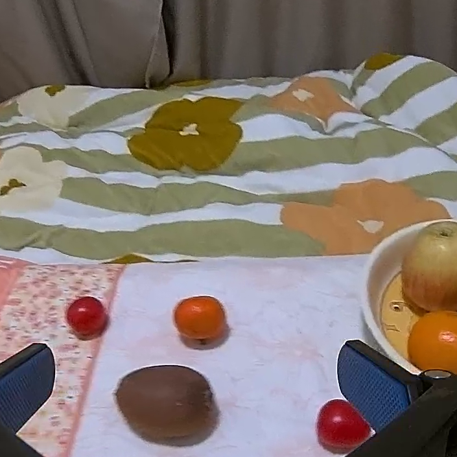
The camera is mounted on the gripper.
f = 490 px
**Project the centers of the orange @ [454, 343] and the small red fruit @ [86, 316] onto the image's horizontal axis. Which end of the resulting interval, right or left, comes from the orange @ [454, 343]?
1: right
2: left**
1

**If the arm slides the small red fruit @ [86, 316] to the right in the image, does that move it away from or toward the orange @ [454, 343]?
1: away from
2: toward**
2

